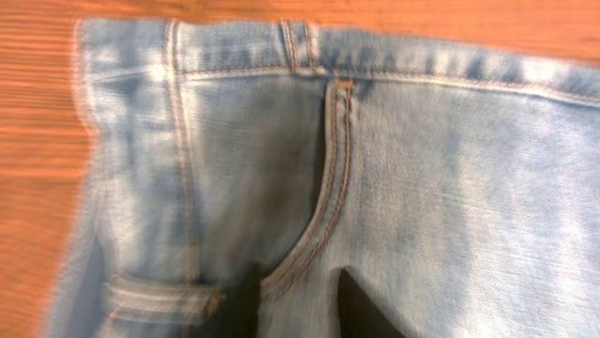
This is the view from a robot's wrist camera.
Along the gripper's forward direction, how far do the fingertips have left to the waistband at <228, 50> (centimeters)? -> ~7.1 centimeters
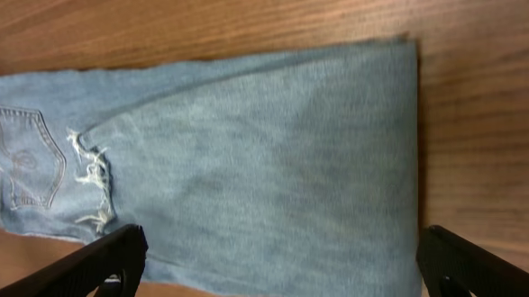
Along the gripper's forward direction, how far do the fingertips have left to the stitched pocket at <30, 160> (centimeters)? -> ~21.6 centimeters
